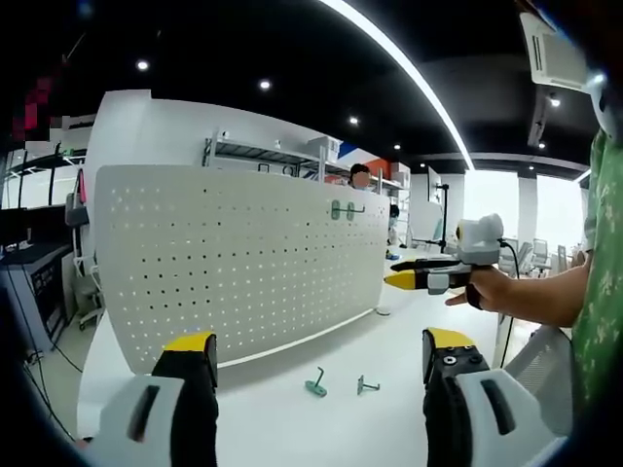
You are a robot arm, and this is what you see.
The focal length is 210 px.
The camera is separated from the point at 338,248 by 48.6 cm.
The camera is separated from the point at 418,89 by 214.4 cm.
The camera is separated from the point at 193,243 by 27.8 cm.
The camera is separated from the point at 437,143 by 384.1 cm.
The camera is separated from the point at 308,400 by 26.9 cm.
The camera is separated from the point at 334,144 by 301.6 cm.
